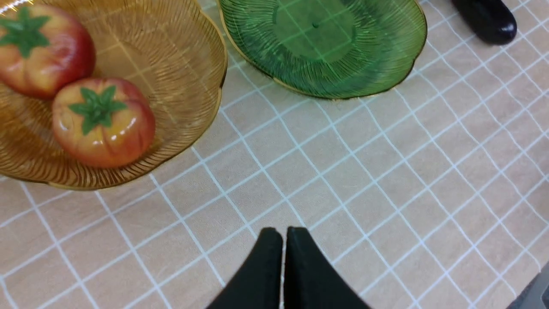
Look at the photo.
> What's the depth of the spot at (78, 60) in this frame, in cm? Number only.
33.7
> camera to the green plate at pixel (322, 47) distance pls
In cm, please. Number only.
46.2
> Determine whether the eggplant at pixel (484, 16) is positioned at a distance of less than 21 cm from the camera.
no
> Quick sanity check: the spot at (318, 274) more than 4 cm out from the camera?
yes
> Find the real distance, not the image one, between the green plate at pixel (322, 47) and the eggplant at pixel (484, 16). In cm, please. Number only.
22.1
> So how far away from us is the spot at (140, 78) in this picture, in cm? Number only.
40.1
